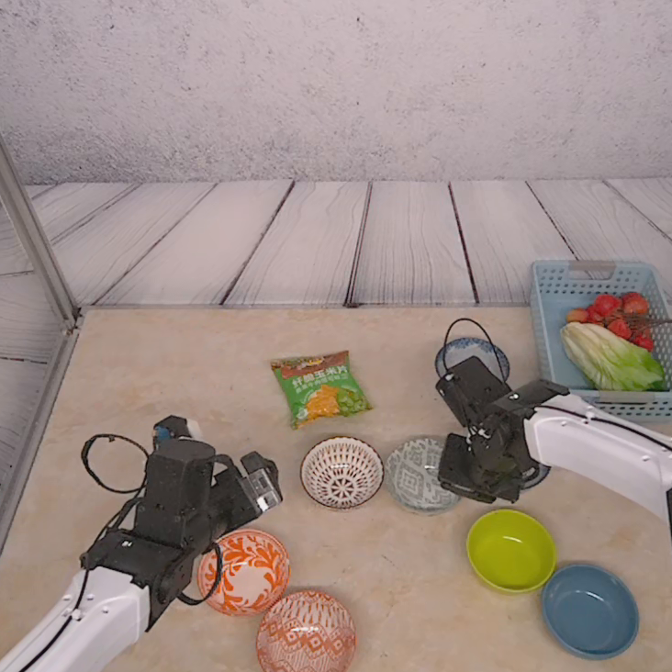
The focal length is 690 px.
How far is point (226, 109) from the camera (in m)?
0.997
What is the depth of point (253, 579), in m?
0.899
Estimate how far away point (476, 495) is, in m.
0.853
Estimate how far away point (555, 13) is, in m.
0.893
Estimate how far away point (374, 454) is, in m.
0.979
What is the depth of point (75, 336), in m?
1.226
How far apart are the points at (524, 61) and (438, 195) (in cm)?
23.3
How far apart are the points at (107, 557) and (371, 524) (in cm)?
43.6
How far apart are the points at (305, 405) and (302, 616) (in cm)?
32.0
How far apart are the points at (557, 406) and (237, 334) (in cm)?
67.9
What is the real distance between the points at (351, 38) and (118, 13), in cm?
30.0
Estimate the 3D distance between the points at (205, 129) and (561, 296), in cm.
66.6
